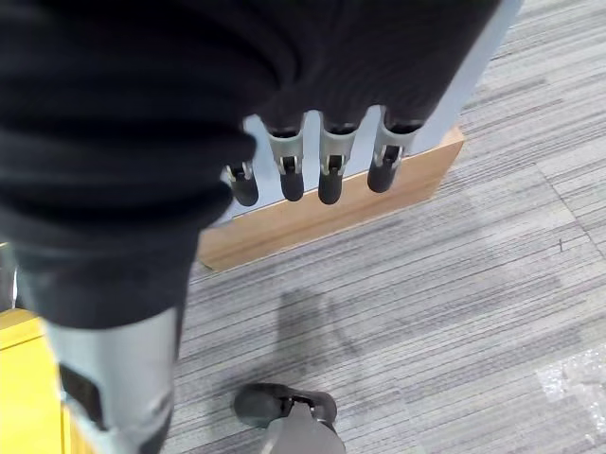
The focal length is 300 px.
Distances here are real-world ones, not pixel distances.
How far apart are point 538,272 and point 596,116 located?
0.392 meters

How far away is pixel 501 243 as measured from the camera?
1.921ft

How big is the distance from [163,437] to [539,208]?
74.8 centimetres

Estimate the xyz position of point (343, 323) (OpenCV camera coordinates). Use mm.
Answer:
(103, 156, 574)

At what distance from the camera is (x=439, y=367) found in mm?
533

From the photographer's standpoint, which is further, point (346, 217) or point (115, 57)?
point (346, 217)

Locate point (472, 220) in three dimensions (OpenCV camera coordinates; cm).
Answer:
(37.1, -4.3, 60.6)

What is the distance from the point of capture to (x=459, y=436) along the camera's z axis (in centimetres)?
48.8

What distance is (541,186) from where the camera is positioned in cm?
61.1

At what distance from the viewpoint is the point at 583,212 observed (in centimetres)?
58.0

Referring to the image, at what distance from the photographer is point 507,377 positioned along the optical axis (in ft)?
1.673

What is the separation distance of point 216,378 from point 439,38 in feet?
2.000

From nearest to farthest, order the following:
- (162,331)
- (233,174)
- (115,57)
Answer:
(115,57), (162,331), (233,174)

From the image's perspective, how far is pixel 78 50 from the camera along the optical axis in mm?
39

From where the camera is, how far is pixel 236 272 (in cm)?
63.3

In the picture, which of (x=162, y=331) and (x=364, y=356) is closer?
(x=162, y=331)

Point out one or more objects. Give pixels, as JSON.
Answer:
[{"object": "grey floor", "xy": [454, 284]}]

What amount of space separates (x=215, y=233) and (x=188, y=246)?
0.466 meters
